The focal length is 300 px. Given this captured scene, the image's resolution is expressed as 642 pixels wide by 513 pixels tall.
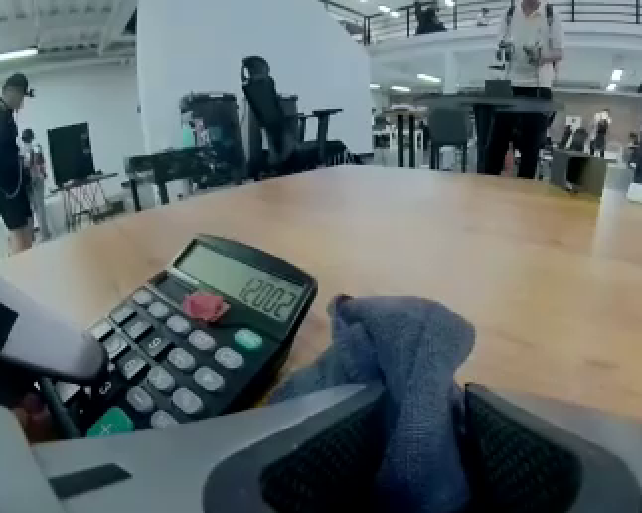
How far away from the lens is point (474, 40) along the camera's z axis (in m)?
4.45

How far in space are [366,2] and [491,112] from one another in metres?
6.70

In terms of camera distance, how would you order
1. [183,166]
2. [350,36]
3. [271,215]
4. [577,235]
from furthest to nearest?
[350,36], [183,166], [271,215], [577,235]

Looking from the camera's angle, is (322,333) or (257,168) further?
(257,168)

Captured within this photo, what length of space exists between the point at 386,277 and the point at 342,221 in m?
0.18

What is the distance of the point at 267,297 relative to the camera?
180 mm

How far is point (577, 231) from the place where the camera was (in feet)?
0.95

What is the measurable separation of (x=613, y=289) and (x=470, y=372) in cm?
16.7

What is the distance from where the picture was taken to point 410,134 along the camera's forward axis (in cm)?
332.8

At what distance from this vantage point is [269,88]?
77.60 inches

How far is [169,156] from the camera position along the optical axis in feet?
4.96

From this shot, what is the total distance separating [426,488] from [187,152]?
1774mm

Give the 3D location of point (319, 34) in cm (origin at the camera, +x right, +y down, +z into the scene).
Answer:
(-22.3, -323.7, 391.6)

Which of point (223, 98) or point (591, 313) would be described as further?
point (223, 98)

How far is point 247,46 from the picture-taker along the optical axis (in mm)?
3155

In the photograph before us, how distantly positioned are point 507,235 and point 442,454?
30.1 centimetres

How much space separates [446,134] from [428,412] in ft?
10.06

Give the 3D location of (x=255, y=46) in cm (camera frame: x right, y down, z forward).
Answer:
(-91.3, -241.8, 322.8)

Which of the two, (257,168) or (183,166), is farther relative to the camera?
(257,168)

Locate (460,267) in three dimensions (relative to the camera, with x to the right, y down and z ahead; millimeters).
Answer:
(126, 11, 255)

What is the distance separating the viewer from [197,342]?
15.7 centimetres

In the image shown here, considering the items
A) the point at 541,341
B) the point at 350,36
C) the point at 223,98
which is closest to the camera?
the point at 541,341

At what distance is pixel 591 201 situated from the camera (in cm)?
39.1
